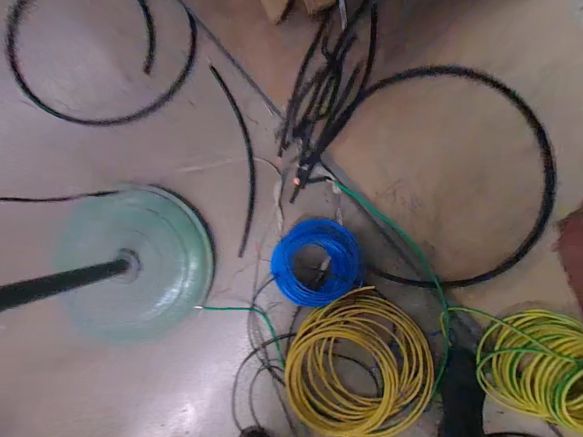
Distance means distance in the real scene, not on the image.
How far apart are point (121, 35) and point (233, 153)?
1.730ft

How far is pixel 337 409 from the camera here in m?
0.67

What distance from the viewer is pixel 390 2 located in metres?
0.60

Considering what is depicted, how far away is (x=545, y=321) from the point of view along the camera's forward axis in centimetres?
53.7

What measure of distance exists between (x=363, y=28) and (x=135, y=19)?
67.4 cm

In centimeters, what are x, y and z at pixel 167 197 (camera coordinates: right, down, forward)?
(-30.9, -5.3, 67.6)

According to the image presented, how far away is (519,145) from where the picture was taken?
0.58 meters

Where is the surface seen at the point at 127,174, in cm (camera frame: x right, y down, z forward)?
(-39.4, -10.6, 65.5)

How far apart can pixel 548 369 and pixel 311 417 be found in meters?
0.51

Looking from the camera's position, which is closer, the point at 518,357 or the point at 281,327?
the point at 518,357

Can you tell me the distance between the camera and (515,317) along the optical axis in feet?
1.86

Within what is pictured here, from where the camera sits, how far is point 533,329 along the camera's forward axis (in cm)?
53.9

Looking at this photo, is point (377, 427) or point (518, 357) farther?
point (377, 427)

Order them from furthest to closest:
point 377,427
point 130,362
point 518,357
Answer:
point 130,362, point 377,427, point 518,357

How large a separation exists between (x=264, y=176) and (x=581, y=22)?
87.9 cm

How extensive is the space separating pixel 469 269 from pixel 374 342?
0.921 ft

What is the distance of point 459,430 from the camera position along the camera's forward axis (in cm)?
67.2

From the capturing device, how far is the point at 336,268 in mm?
684

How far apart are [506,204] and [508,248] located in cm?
9.6

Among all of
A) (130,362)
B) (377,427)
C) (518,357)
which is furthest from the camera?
(130,362)

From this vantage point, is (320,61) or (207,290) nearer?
(320,61)

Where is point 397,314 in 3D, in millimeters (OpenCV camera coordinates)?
(266, 240, 675)

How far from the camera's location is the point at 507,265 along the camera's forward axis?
58.1cm
